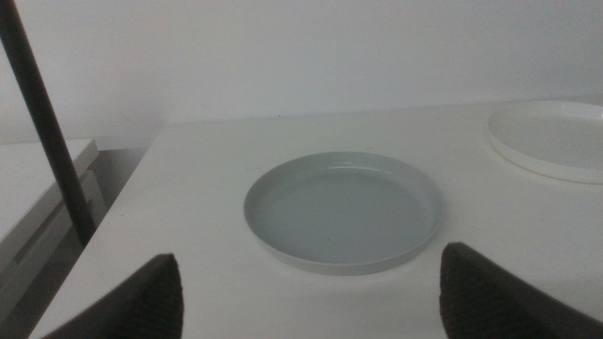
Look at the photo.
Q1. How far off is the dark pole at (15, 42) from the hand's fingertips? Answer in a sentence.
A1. Measured from the fingertips, the dark pole at (15, 42) is 0.376 metres away.

